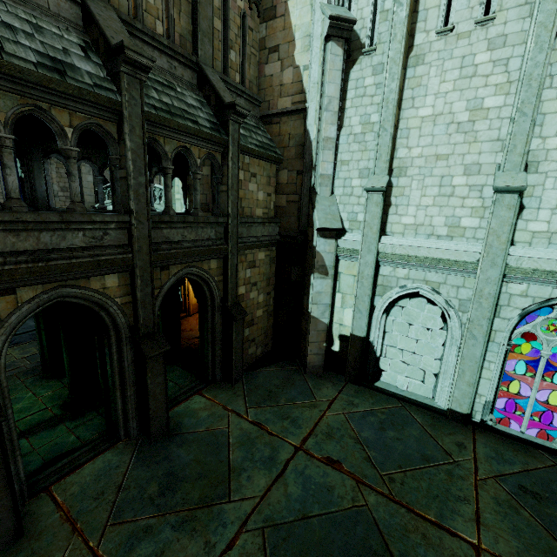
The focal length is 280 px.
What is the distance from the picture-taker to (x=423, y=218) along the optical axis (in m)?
8.84

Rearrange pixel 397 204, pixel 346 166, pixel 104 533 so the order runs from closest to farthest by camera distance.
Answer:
1. pixel 104 533
2. pixel 397 204
3. pixel 346 166

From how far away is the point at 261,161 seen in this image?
10266 mm

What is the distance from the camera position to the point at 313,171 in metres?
10.1

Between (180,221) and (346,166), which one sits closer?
(180,221)

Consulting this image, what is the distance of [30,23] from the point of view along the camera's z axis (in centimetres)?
513

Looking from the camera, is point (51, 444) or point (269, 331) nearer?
point (51, 444)

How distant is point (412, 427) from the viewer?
854 centimetres

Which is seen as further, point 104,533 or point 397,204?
point 397,204

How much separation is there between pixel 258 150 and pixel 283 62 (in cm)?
406

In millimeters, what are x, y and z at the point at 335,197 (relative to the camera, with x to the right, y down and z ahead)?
(2100, -2965, 10258)

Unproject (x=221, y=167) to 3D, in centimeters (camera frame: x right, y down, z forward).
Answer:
(-180, -350, 877)

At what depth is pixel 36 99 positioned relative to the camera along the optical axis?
4910mm

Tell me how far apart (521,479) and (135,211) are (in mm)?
11467

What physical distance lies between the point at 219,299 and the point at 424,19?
1067cm

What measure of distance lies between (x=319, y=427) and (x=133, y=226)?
7.54 meters

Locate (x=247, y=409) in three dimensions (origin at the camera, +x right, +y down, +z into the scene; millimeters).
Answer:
(-996, 4222, 8977)

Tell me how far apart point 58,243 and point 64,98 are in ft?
8.82

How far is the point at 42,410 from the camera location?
8.73 meters

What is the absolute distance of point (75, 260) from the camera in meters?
5.58

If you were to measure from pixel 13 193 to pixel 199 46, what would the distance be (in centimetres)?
691

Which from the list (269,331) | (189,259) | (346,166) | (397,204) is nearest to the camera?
(189,259)

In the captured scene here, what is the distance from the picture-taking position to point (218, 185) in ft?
29.4
